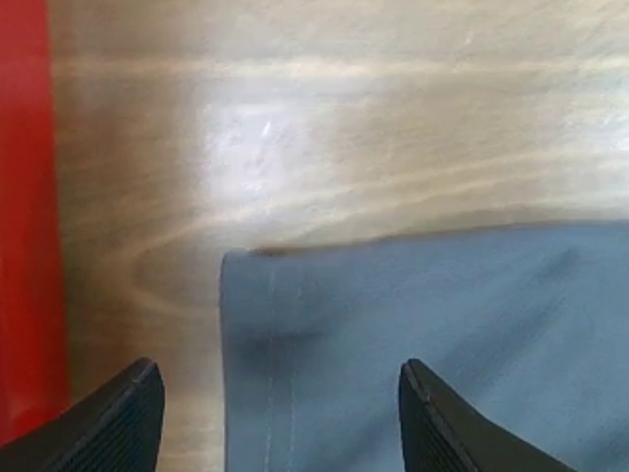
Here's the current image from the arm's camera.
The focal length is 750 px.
Need depth of point (482, 156) from the camera. Use centimeters. Reply in plain English.
Point (482, 156) is at a depth of 19.0 cm.
Tell me if point (532, 267) is nearer to the camera than 9 cm. Yes or no?
no
camera to point (25, 261) distance pls
Use centimeters. Reply in plain English.
The estimated depth of point (25, 261) from the camera is 17.3 cm.
does point (277, 217) sit further than 30 cm away from the lens
Yes or no?
no
Estimate the camera's range to point (280, 423). Use centimeters. Reply in plain English.
From the viewpoint of this photo, point (280, 423) is 20.2 cm away.
Verify: point (186, 380) has smaller depth from the camera than point (27, 386). Yes or no?
no
